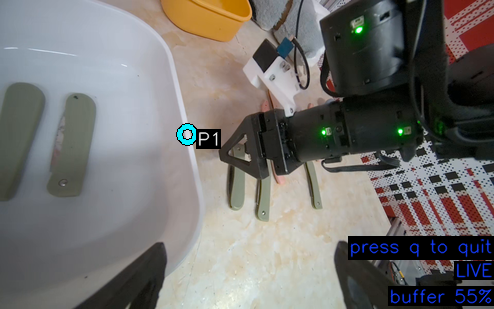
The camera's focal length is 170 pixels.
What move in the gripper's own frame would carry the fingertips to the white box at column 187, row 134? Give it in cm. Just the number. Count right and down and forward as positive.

[-6.1, -2.5, +10.0]

